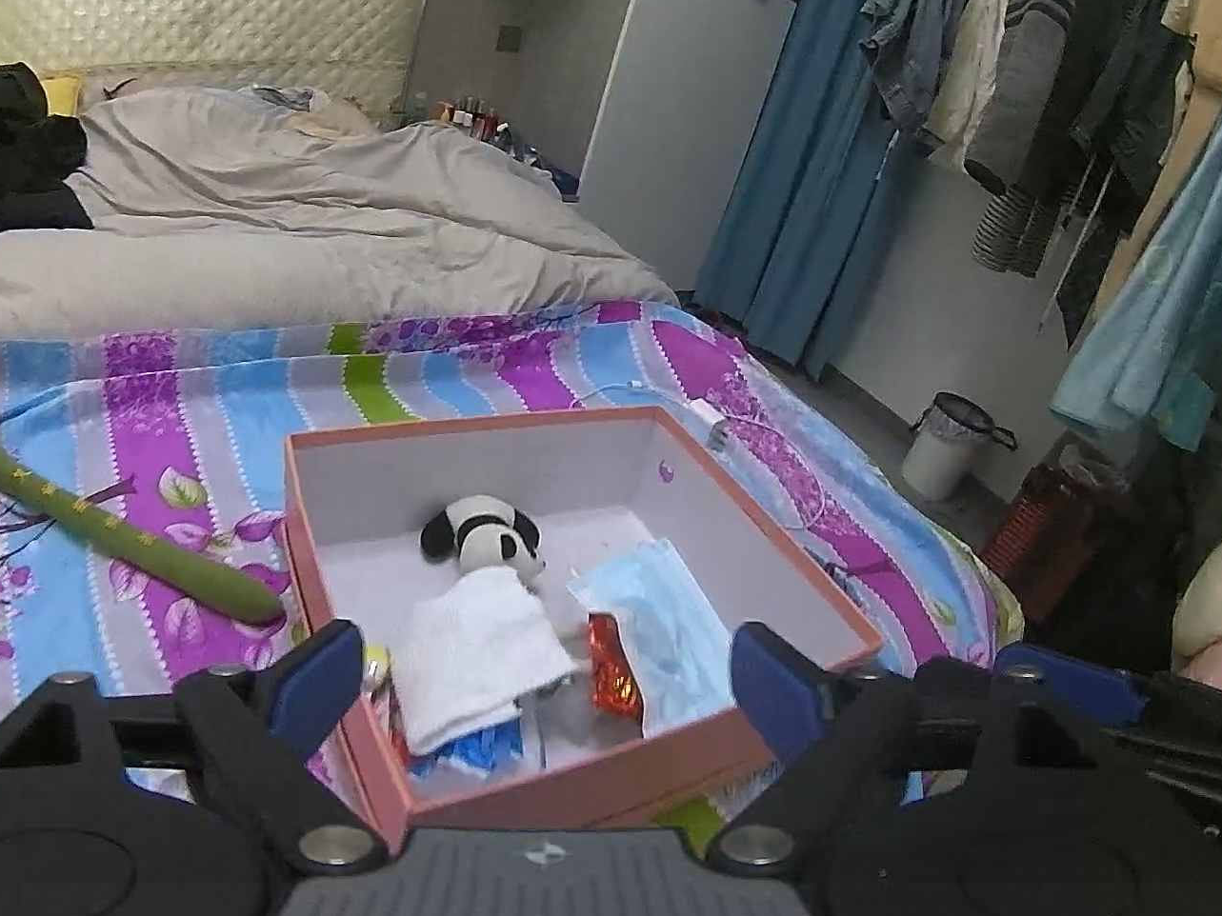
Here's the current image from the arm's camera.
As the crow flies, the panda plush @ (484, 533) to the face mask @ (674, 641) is 0.166 m.
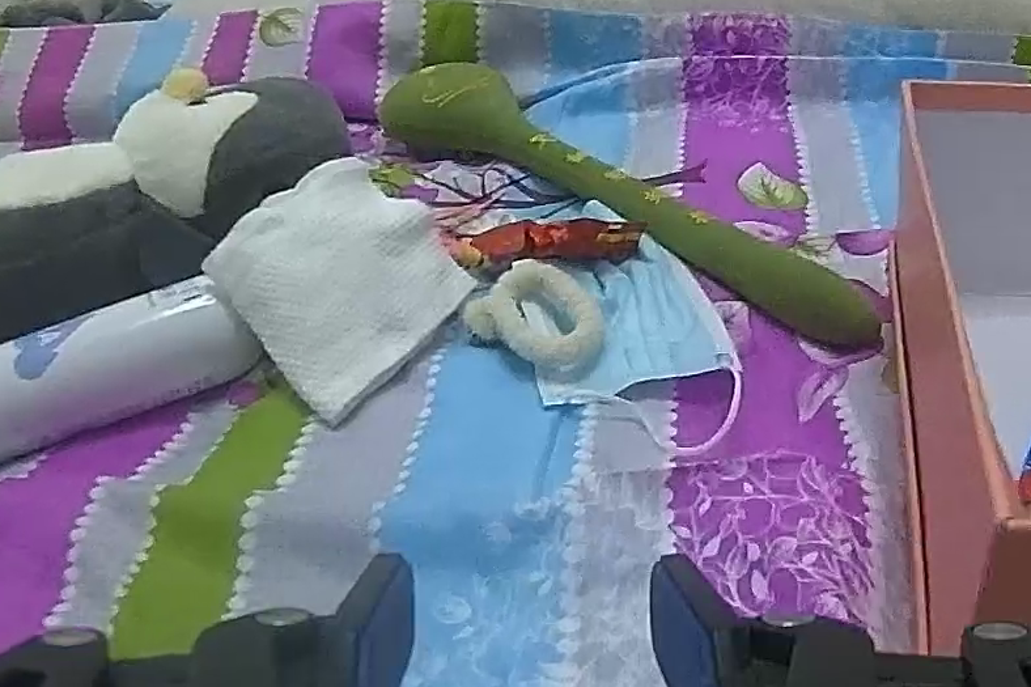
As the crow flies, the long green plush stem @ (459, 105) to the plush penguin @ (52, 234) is 0.304 m.
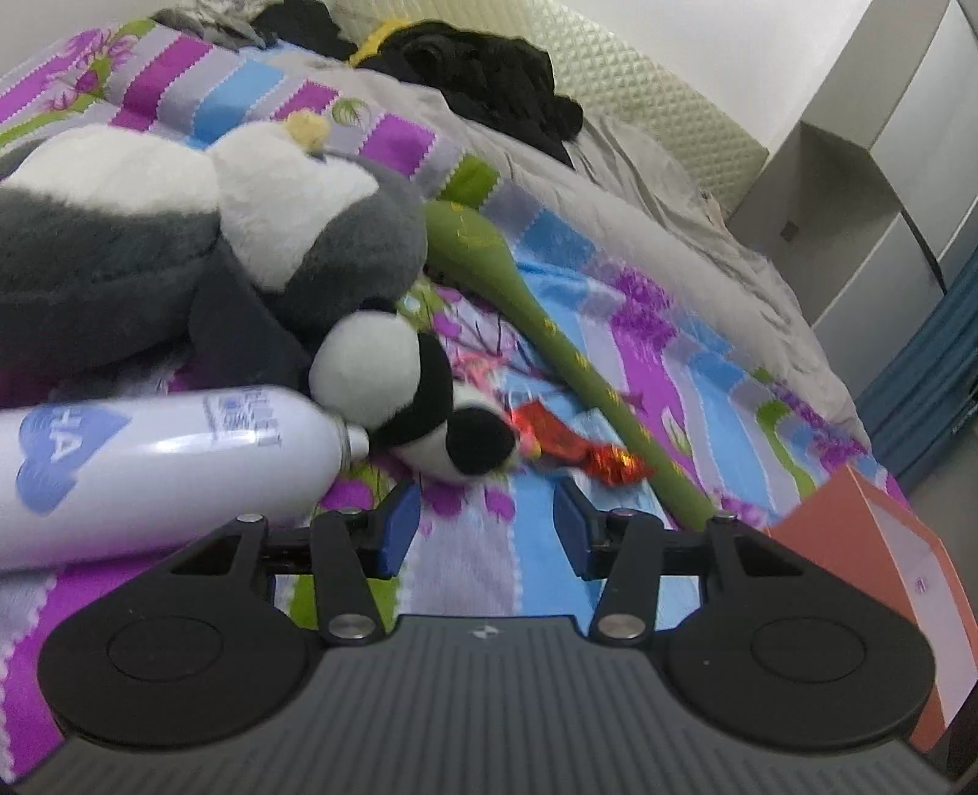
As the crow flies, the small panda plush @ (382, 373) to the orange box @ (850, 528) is 0.326 m.
